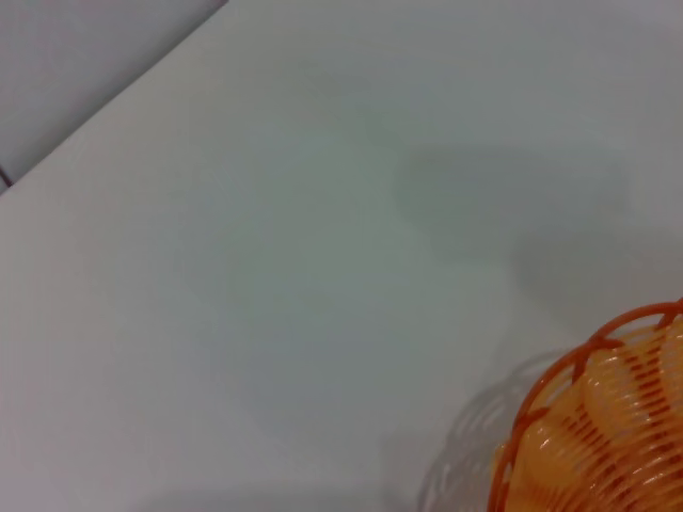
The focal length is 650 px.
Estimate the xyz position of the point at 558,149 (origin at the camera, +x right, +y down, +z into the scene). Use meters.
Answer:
(0.103, -0.050, 0.302)

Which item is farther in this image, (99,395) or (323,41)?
(323,41)

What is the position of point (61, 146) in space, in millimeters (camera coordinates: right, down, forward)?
(-132, -54, 317)

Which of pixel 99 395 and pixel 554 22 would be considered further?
pixel 554 22

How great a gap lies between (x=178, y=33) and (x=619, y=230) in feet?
0.82

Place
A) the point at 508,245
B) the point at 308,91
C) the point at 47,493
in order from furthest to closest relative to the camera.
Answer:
the point at 308,91, the point at 508,245, the point at 47,493

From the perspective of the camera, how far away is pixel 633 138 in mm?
303

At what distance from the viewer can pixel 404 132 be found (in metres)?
0.31

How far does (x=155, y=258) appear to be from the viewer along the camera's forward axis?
28.1cm

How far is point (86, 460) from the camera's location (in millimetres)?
237

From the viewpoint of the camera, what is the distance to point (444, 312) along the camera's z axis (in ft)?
0.86

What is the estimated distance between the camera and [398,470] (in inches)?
9.05

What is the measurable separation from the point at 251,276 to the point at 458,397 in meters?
0.10

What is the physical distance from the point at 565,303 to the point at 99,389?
0.18 m

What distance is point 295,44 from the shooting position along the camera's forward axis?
13.67 inches

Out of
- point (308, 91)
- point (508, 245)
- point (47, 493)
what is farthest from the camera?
point (308, 91)

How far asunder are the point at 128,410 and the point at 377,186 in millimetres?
141

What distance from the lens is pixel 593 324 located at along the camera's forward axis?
10.06 inches

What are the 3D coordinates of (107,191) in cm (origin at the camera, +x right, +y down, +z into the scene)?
(-10.5, -3.1, 30.2)

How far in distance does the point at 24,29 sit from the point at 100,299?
0.13 metres

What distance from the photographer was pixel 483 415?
239 millimetres

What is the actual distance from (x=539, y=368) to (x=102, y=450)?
16.4 cm

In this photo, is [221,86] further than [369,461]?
Yes
